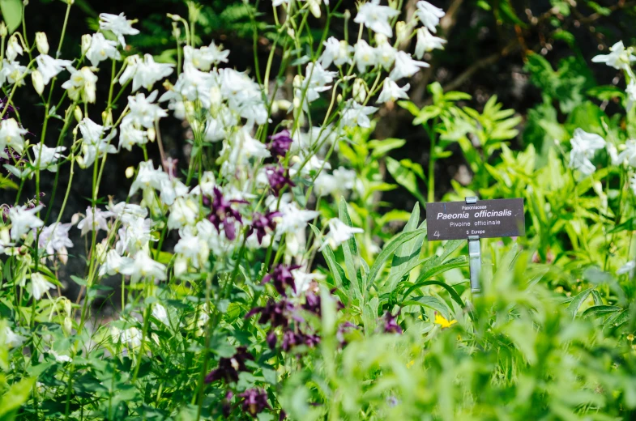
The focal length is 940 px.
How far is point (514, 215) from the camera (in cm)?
109.2
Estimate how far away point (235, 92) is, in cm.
82.8
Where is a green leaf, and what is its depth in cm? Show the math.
Position in the image: (390, 253)
Endpoints: (366, 287), (424, 227)
Apparent size = √((424 - 366)² + (287 - 227)²) = 83 px
Real size ≈ 9.6 cm
Depth = focal length × real size / apparent size = 940 × 9.6 / 83 = 108.7 cm
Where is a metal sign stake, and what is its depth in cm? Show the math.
Position in the image: (474, 256)
Endpoints: (471, 196), (475, 295)
Apparent size = √((475 - 471)² + (295 - 196)²) = 99 px
Real size ≈ 11.4 cm
Depth = focal length × real size / apparent size = 940 × 11.4 / 99 = 108.2 cm
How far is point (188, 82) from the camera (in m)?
0.825
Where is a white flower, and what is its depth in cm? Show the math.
Position in the image: (144, 71)
Endpoints: (119, 77), (172, 69)
Apparent size = √((172 - 119)² + (77 - 69)²) = 54 px
Real size ≈ 4.8 cm
Depth = focal length × real size / apparent size = 940 × 4.8 / 54 = 83.6 cm
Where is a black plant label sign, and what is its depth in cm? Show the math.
Position in the image: (475, 219)
Endpoints: (426, 222), (522, 217)
Apparent size = √((522 - 426)² + (222 - 217)²) = 96 px
Real size ≈ 11.2 cm
Depth = focal length × real size / apparent size = 940 × 11.2 / 96 = 109.7 cm
